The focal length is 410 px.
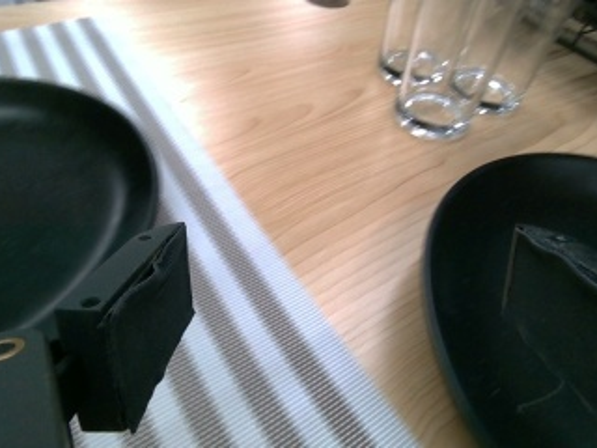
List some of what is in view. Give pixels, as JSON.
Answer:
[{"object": "glasses", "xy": [441, 64]}]

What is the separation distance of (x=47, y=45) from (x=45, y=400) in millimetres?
363

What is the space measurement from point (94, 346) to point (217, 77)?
0.29 m

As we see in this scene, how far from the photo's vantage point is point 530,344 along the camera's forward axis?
81 mm

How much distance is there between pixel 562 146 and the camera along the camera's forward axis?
0.955ft

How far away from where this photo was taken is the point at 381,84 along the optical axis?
32.6 centimetres

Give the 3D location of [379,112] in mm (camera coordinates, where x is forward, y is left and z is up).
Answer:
(301, -61, 83)

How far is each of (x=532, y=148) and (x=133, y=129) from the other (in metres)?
0.27

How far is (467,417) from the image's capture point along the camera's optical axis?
0.420 feet

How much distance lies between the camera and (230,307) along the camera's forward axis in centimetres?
18.8

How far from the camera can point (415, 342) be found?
18.3 cm

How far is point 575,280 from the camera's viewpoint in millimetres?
68

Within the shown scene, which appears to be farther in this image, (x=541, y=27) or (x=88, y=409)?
(x=541, y=27)

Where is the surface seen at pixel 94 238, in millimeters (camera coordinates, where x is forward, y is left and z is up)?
(197, 98, -7)

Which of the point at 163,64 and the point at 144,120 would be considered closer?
the point at 144,120

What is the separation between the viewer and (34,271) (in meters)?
0.18

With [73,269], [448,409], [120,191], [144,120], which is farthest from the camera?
[144,120]

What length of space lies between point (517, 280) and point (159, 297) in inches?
2.89
